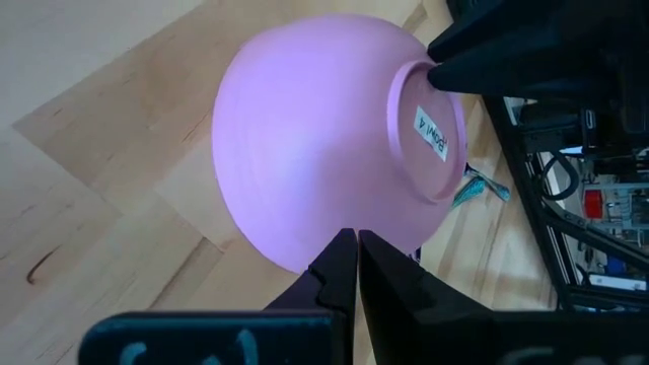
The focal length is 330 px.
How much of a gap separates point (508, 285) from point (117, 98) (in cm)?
48.4

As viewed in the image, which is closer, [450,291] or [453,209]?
[450,291]

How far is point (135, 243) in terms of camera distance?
0.145 m

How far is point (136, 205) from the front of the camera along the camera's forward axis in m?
0.147

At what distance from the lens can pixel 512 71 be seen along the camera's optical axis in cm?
12.9

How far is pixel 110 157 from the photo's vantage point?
0.141 metres

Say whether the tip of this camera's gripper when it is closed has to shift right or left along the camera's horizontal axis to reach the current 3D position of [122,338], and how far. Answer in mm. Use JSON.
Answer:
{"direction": "left", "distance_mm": 32}

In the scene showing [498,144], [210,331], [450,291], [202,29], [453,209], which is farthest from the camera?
[498,144]

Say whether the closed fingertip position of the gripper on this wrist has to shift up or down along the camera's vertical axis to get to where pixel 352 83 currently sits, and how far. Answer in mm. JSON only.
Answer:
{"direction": "up", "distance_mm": 57}

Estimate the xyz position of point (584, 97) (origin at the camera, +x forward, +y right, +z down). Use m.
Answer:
(0.124, 0.099, -0.034)

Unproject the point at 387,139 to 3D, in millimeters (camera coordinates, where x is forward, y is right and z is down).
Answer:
(123, 23, -17)

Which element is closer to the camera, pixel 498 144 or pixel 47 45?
pixel 47 45

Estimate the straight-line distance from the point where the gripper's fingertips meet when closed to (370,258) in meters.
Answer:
0.026

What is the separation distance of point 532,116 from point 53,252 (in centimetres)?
46.3

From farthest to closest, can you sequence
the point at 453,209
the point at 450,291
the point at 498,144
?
the point at 498,144 > the point at 453,209 > the point at 450,291

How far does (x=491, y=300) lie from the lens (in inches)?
15.99

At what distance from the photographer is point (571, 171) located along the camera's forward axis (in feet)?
1.325

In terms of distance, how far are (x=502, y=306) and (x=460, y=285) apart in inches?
5.19

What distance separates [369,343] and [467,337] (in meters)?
0.228

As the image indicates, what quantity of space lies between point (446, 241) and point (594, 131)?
211mm

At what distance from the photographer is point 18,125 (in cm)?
12.2

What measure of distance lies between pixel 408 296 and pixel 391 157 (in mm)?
70

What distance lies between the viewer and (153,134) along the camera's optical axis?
0.155 meters

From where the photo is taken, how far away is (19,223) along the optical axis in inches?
4.71

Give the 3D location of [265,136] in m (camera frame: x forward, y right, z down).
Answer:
(0.133, -0.025, -0.020)

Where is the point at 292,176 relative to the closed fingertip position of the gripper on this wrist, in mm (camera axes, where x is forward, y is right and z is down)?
(20, -24, -23)
